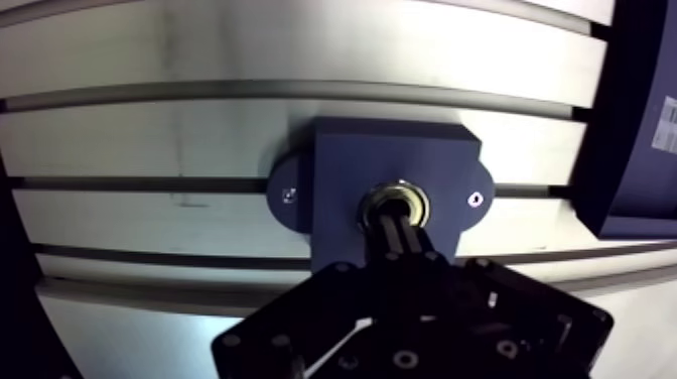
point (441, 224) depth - 7.2 inches
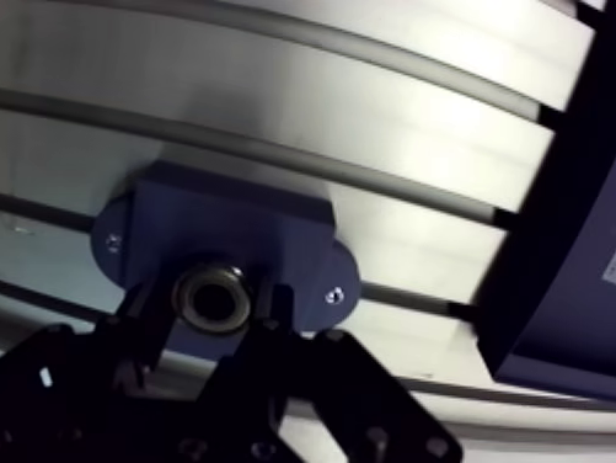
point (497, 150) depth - 7.3 inches
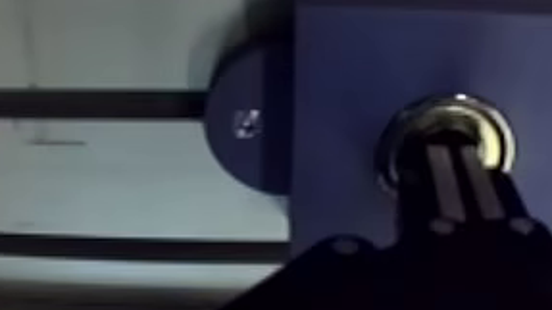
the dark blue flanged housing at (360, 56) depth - 6.4 inches
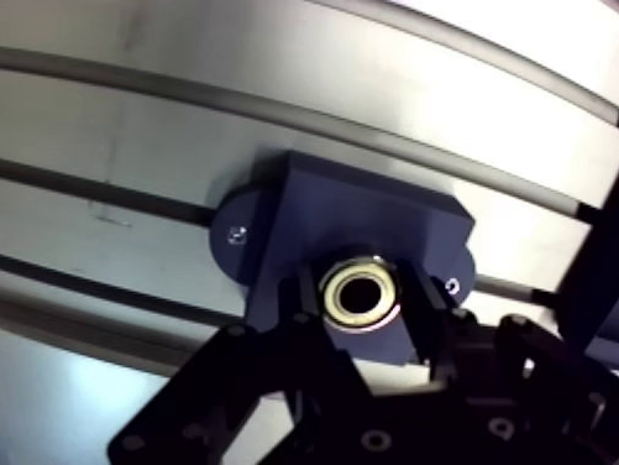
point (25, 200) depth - 7.3 inches
